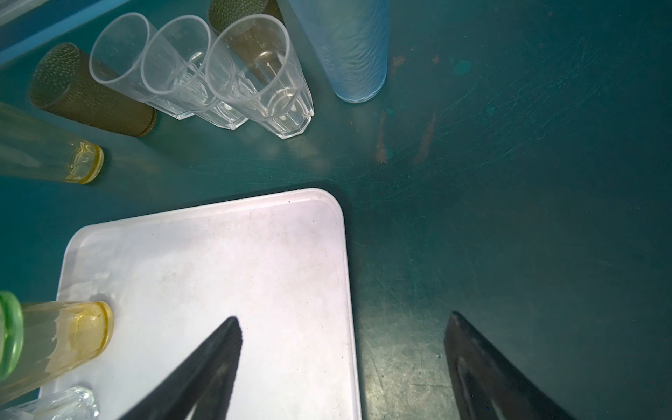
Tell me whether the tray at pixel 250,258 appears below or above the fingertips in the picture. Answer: In the picture, the tray at pixel 250,258 is above the fingertips.
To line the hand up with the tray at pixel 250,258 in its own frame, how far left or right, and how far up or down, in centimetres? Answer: Move 9.4 cm to the left and 9.0 cm down.
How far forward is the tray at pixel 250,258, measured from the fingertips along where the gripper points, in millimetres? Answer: It's 141 mm.
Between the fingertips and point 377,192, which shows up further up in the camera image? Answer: In the camera image, point 377,192 appears further up.
